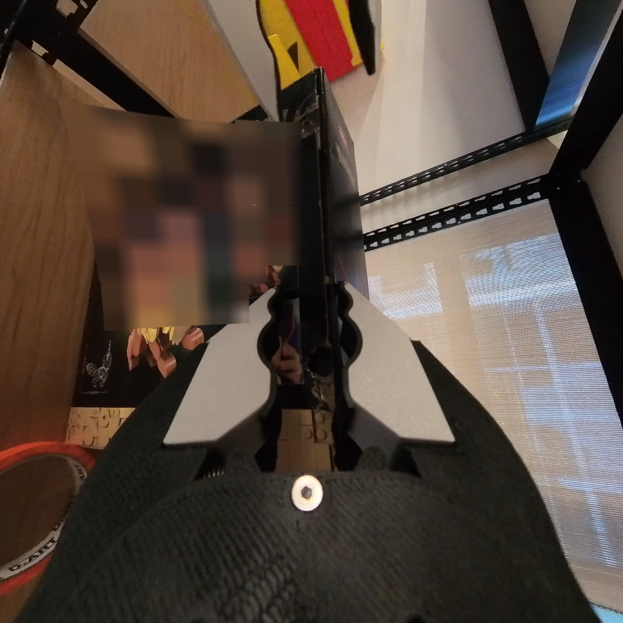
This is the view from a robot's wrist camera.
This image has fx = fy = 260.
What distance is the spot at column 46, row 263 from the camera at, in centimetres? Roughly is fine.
25 centimetres
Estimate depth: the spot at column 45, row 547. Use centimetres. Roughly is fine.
21 centimetres
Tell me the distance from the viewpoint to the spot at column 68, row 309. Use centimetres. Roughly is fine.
26 centimetres
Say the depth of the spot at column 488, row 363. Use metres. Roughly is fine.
0.53 metres
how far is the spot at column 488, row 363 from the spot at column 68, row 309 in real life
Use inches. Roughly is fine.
26 inches
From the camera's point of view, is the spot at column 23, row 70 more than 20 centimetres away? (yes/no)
yes
